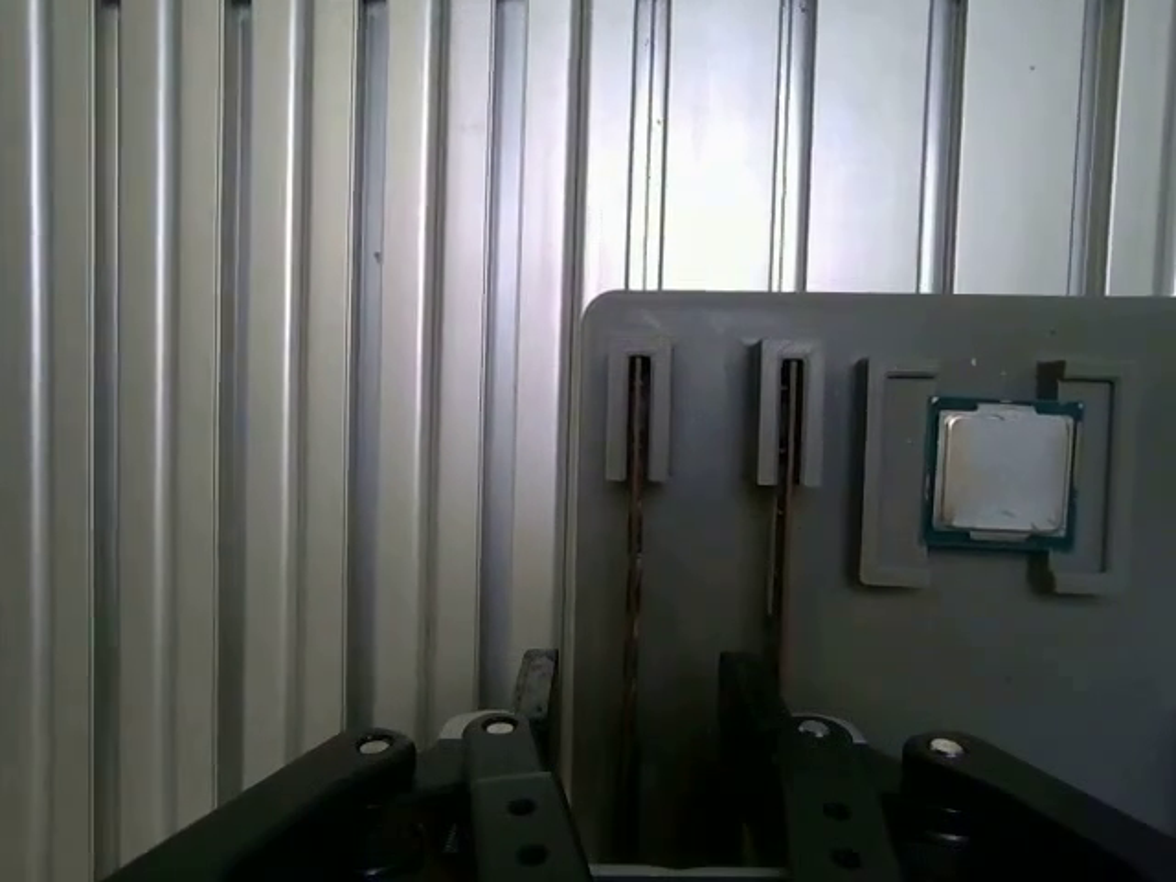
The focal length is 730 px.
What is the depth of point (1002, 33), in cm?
18.9
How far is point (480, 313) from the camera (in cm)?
20.3
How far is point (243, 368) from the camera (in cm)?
21.0
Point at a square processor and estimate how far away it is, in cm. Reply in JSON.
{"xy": [1002, 458], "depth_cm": 17.5}
